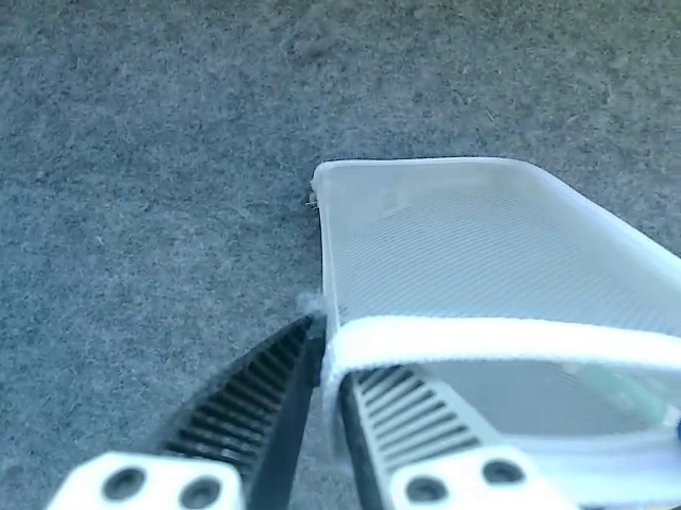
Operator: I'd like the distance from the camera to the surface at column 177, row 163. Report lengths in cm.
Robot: Roughly 29.5 cm.
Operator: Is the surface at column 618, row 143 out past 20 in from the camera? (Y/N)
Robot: N.
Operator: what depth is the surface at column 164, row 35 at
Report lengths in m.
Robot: Roughly 0.309 m.
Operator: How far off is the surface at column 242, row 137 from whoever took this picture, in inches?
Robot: Roughly 11.7 in.
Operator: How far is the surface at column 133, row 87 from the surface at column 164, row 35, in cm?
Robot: Roughly 4.0 cm.
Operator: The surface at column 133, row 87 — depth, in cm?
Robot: Roughly 30.3 cm.
